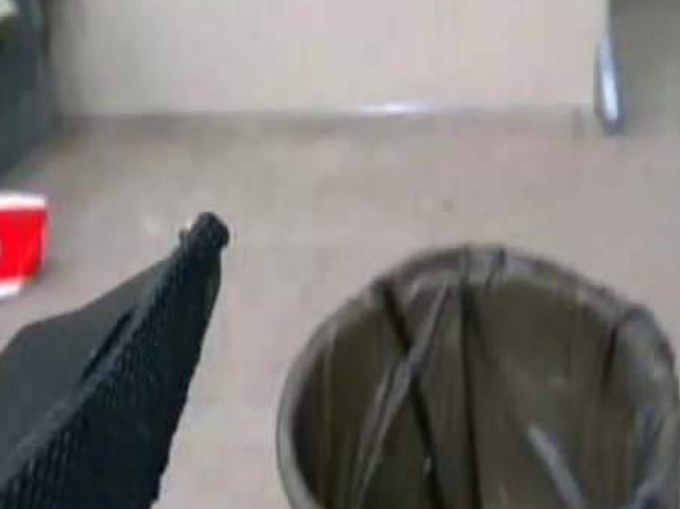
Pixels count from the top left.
Query: Compute the depth of the point at (644, 147) in camera coordinates. Report lengths in cm. Roughly is fine.
Result: Roughly 134 centimeters.
Query: the depth at the point at (474, 264), in cm? Roughly is fine.
Result: Roughly 56 centimeters.
Query: What's nearer the camera in this picture, the point at (374, 339) or the point at (275, 73)?
Result: The point at (374, 339).
Query: How much further from the camera does the point at (546, 41) appear to be than the point at (535, 430), in cm? Roughly is fine.
Result: Roughly 93 centimeters.
Query: Depth of the point at (430, 374) from the viewer, in cm? Roughly is fine.
Result: Roughly 57 centimeters.
Query: In the actual world, the point at (546, 41) is how far from the point at (474, 264), in cm? Roughly is fine.
Result: Roughly 104 centimeters.
